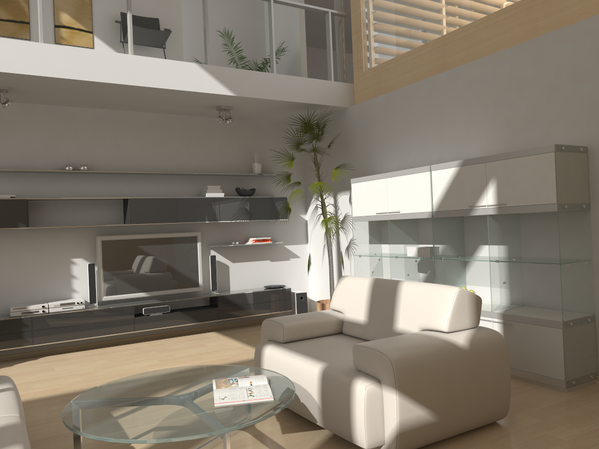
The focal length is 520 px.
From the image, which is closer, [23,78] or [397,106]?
[23,78]

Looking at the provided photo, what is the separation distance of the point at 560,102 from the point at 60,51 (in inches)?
170

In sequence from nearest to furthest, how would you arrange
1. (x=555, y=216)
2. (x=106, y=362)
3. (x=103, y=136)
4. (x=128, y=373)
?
(x=555, y=216) → (x=128, y=373) → (x=106, y=362) → (x=103, y=136)

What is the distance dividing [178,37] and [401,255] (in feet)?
12.6

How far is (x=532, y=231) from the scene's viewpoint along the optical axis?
4.29 meters

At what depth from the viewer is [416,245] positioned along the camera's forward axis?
17.7 feet

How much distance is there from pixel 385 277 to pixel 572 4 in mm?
2959

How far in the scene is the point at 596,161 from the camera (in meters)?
3.81

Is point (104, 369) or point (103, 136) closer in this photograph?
point (104, 369)

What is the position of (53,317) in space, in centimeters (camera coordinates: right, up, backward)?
(-255, -97, -538)

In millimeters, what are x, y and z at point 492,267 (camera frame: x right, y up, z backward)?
(1555, -347, -4184)

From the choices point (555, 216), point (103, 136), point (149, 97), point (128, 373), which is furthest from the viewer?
point (103, 136)

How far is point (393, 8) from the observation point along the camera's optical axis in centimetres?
579

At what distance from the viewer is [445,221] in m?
4.77

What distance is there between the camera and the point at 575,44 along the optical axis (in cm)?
392

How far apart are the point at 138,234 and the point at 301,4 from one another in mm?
3332

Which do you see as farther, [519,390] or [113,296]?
[113,296]

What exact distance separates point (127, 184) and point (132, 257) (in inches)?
33.9

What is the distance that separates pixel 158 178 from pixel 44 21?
2.08 metres

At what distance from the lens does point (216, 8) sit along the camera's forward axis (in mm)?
7904

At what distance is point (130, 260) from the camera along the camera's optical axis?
6.00 metres

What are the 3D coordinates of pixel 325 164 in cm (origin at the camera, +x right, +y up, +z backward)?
(35, 79, -688)

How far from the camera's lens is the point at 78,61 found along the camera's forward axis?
482 cm
